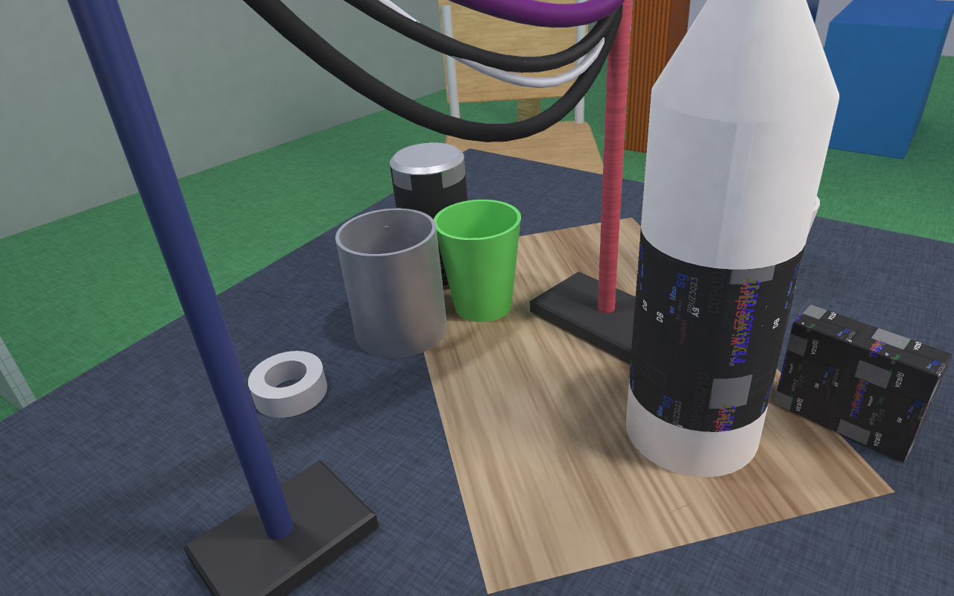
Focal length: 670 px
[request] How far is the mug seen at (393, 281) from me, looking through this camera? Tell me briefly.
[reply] About 20.1 in from the camera.
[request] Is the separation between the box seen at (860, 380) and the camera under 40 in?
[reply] yes
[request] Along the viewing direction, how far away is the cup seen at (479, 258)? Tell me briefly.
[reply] Estimated at 21.3 in.
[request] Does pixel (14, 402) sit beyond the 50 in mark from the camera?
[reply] yes
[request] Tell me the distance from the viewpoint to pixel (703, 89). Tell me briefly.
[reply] Depth: 12.2 in.
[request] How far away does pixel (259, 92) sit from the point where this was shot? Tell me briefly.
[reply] The depth is 127.9 in.
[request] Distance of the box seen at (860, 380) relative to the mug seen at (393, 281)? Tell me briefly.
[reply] They're about 12.7 in apart.
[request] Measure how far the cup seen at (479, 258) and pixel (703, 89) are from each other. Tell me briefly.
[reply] Roughly 10.3 in.
